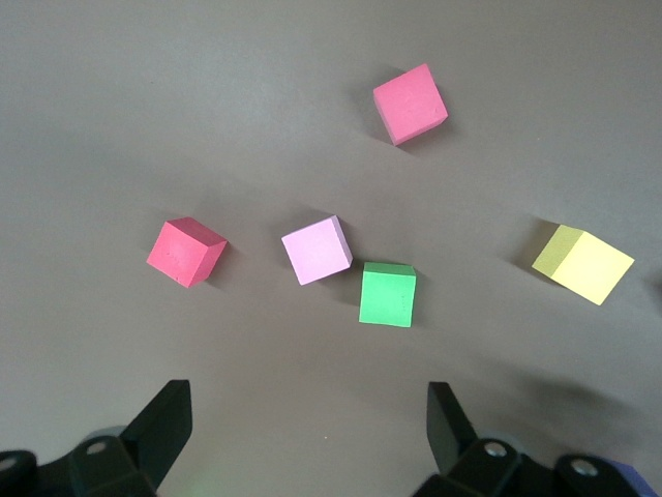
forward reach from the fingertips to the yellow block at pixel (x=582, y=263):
0.266 metres
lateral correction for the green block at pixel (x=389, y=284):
Right 0.073 metres
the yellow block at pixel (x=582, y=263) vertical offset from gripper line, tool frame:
Up 0.028 metres
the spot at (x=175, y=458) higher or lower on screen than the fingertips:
Lower
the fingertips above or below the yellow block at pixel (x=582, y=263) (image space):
Below
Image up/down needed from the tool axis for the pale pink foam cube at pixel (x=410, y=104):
Up
